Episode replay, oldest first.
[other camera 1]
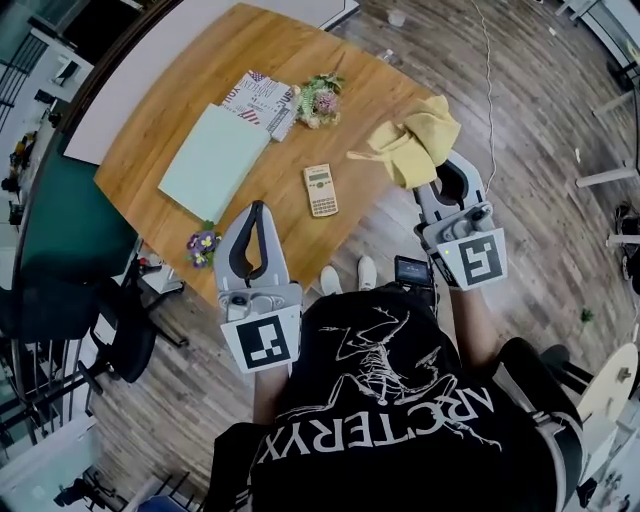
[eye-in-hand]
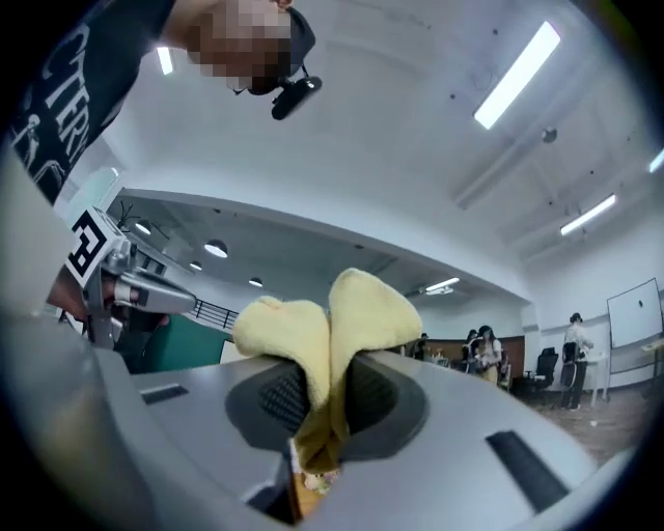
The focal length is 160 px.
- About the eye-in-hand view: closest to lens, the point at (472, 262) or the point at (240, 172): the point at (240, 172)
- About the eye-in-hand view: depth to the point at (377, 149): 1.89 meters
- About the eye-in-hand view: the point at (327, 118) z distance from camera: 1.64 meters
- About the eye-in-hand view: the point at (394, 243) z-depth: 1.58 meters
